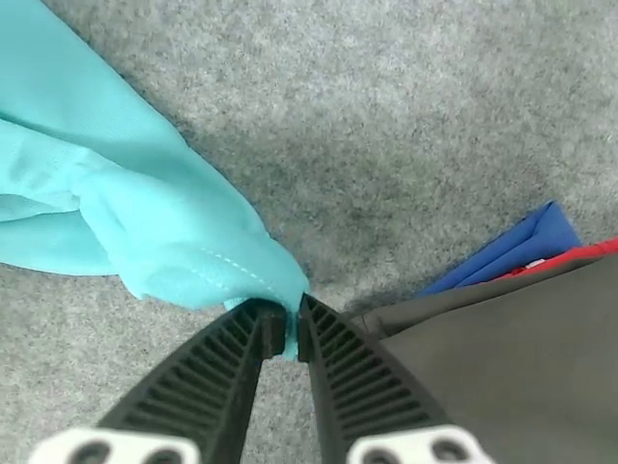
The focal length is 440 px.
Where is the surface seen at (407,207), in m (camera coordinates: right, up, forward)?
(0.059, 0.012, 0.250)

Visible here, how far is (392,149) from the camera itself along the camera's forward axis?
244 mm

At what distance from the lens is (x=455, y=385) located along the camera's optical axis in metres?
0.201

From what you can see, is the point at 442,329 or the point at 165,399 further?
the point at 442,329

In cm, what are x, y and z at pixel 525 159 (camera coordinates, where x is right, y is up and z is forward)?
(12.7, 3.9, 25.3)

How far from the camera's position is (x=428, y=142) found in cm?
24.6

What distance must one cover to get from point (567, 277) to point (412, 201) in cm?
8.5

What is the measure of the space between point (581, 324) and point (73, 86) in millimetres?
255

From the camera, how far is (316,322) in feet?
0.402

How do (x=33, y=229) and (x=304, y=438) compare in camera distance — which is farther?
(x=304, y=438)

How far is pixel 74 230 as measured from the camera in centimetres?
20.3

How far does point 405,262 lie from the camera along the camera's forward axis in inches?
10.02

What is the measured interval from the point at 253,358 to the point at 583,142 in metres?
0.241

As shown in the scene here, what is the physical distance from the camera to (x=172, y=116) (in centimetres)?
23.1

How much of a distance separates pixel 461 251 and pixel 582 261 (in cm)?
6.0

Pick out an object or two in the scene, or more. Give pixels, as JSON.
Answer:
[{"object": "teal shirt", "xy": [135, 222]}]

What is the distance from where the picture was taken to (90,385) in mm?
247

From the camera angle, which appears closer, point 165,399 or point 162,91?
point 165,399
